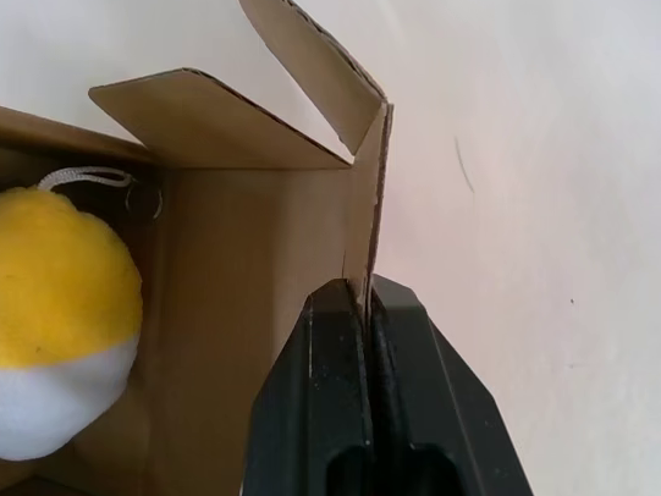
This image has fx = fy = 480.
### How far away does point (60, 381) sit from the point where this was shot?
Depth: 12.7cm.

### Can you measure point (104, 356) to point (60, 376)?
It comes to 1.2cm.

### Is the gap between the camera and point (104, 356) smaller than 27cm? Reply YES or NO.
YES

